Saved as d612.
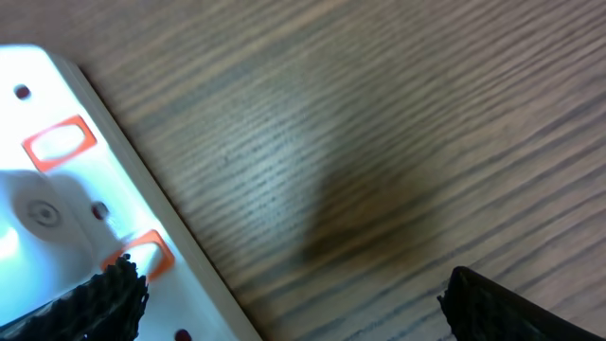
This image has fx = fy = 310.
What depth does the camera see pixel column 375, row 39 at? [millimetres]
~135 millimetres
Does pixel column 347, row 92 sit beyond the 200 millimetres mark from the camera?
Nope
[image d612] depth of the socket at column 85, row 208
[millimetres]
~110 millimetres
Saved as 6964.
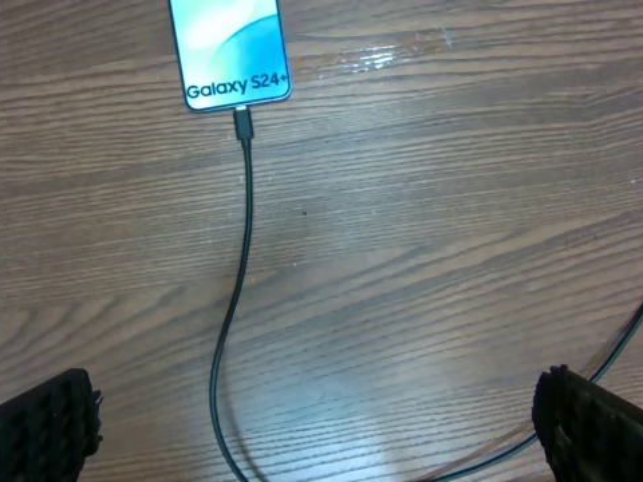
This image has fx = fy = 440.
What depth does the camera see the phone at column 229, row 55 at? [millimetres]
~297 millimetres
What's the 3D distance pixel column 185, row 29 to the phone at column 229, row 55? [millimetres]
~35 millimetres
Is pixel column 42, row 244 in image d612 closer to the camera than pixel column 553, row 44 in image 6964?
Yep
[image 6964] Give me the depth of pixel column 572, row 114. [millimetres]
~324 millimetres
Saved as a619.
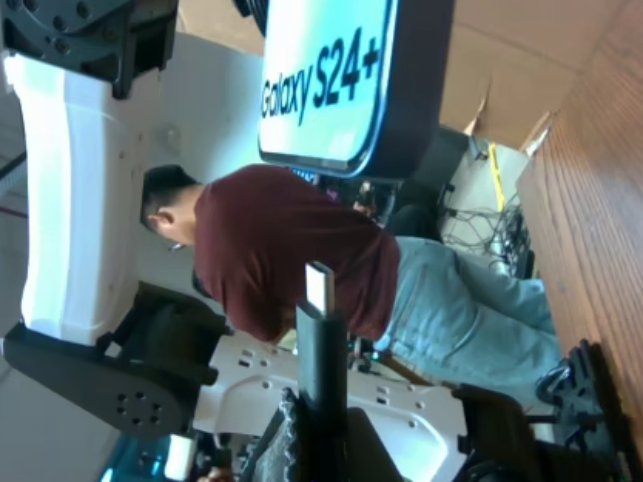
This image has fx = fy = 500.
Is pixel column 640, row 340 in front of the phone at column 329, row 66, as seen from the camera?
Nope
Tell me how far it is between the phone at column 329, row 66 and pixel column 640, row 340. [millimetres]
~480 millimetres
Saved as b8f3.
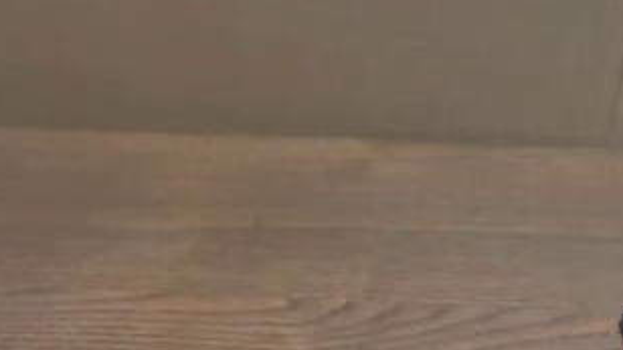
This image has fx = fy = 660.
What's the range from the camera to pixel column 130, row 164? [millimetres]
~592 millimetres
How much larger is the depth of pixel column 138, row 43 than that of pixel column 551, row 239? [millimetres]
~198 millimetres
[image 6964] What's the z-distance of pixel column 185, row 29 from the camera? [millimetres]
~294 millimetres
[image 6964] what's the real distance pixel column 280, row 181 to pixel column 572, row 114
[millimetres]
~220 millimetres
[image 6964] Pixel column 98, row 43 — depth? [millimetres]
~299 millimetres
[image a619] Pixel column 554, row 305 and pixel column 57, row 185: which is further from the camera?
Pixel column 554, row 305
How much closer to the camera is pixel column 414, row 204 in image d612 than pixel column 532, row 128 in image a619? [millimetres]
646 millimetres
